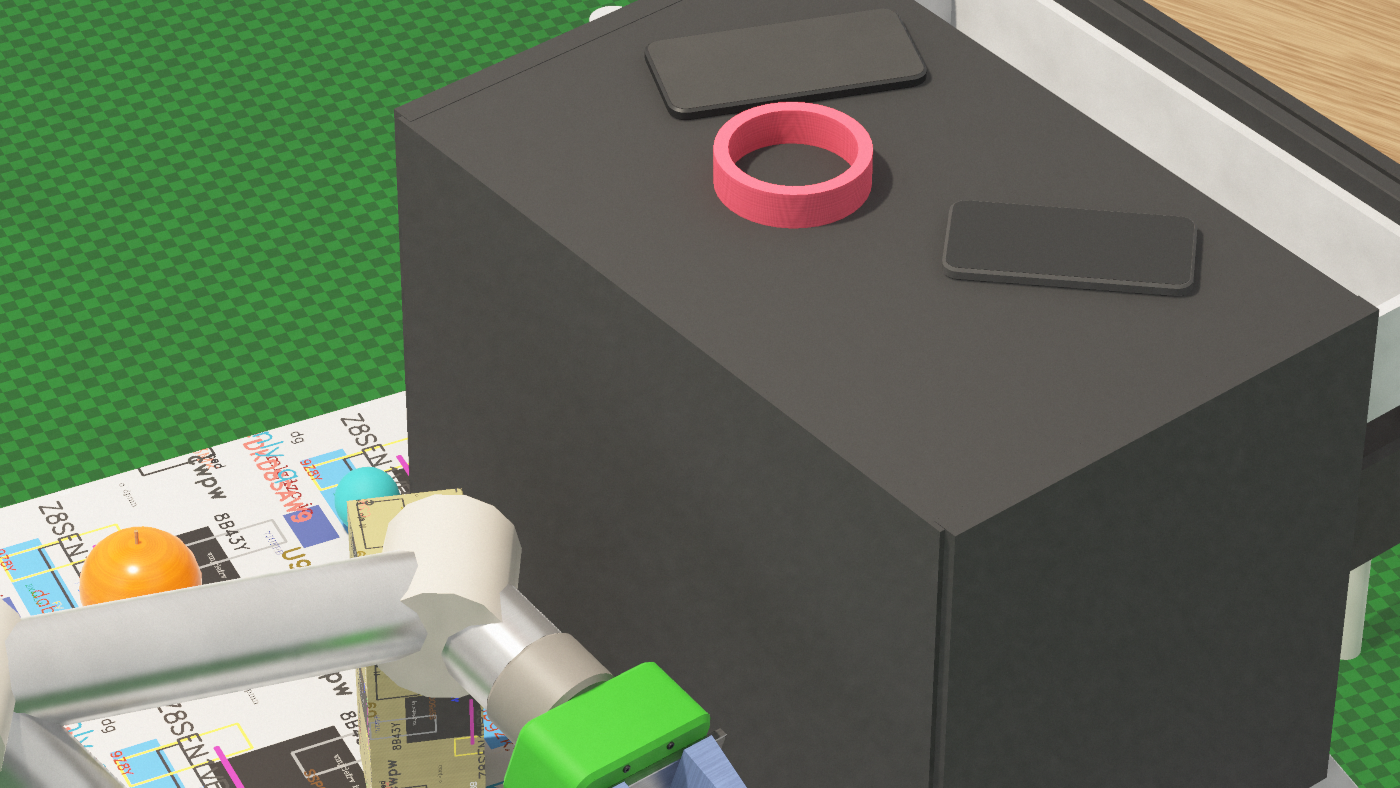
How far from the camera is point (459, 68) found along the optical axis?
15.874 feet

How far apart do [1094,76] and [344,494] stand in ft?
1.80

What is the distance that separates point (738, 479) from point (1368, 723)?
1421mm

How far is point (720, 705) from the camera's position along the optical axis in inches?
115.08

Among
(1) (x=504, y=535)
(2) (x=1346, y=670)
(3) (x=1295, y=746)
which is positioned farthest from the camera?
(2) (x=1346, y=670)

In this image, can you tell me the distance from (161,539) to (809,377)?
0.53m

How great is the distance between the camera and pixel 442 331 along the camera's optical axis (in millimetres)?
3014

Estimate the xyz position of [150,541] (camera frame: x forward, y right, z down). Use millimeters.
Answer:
(3094, -343, 92)

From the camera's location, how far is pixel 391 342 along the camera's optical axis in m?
4.50

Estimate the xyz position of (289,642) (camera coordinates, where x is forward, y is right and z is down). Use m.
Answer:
(2.700, -0.223, 0.135)

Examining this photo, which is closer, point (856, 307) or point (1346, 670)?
point (856, 307)

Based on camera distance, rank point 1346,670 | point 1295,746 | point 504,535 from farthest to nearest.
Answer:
point 1346,670, point 1295,746, point 504,535

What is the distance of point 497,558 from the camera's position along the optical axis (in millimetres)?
2781

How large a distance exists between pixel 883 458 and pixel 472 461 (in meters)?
0.42

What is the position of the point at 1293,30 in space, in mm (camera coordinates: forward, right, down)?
(4080, 488, -299)

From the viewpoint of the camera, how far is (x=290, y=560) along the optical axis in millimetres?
3189

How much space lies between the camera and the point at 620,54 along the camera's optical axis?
3.00m

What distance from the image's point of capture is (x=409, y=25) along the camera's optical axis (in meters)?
4.90

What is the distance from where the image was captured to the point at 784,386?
2.75m

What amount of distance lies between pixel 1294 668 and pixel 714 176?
0.45m

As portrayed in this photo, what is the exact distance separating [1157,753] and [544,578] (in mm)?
401
